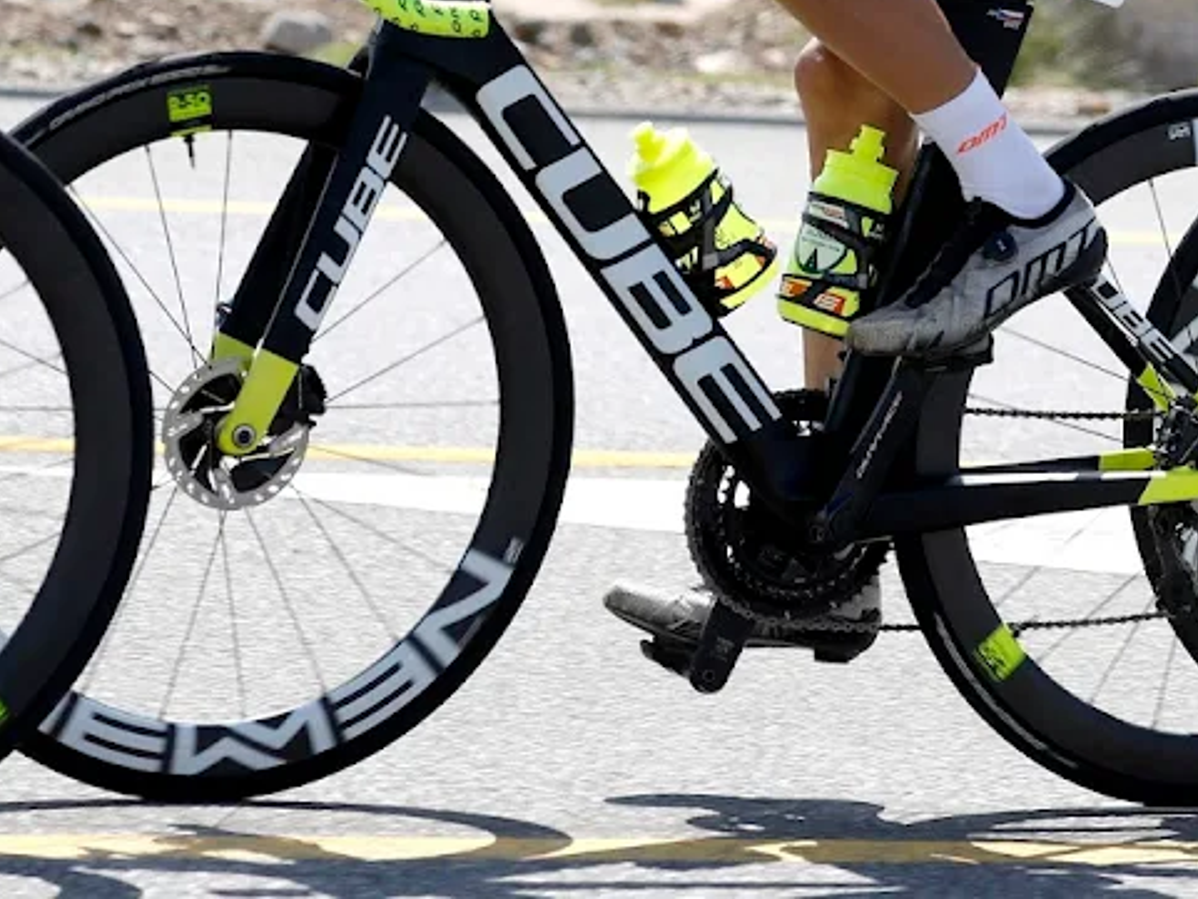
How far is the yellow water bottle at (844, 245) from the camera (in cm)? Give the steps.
Opposite edges: (876, 128), (810, 330)
Actual size ≈ 28.5 cm
Apparent size = √((876 − 810)² + (330 − 128)²) = 213 px
Focal length ≈ 7320 px
Depth = focal length × actual size ÷ apparent size = 7320 × 28.5 ÷ 213 = 979.4 cm
